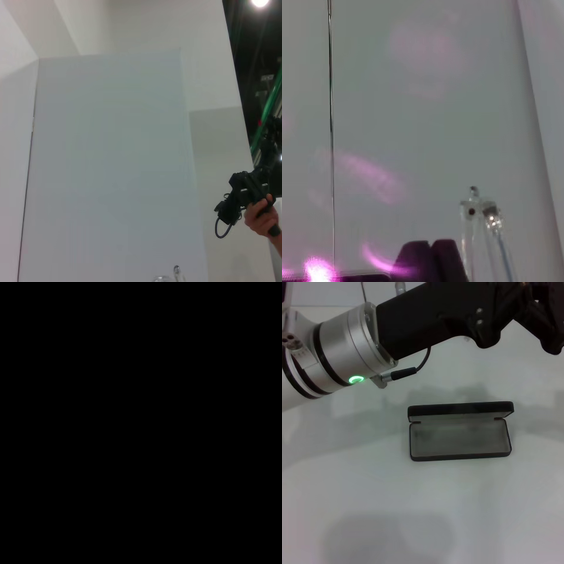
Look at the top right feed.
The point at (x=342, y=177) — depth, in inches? around 31.4 in
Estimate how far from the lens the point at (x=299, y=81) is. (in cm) around 82.7 cm
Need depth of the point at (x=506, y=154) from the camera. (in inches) around 34.5 in
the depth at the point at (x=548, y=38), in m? around 0.866 m
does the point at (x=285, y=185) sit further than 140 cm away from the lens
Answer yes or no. no
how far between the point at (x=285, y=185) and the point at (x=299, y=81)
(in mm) around 173 mm
